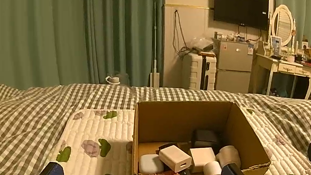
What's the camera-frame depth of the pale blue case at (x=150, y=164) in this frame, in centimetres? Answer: 35.2 cm.
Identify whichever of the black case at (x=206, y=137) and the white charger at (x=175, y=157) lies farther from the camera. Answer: The black case.
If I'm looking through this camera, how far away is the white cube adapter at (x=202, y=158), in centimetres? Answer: 35.3 cm.
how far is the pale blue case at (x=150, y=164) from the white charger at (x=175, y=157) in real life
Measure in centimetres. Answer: 5.2 cm.
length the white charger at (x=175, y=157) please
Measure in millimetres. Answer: 63 mm.
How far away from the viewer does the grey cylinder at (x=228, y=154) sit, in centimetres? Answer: 33.0 cm.
